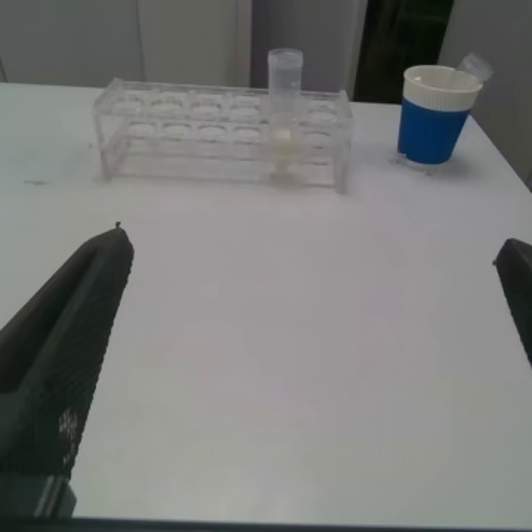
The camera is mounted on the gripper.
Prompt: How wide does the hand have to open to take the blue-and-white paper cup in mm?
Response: 63

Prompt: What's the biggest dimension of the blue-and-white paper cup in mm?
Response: 100

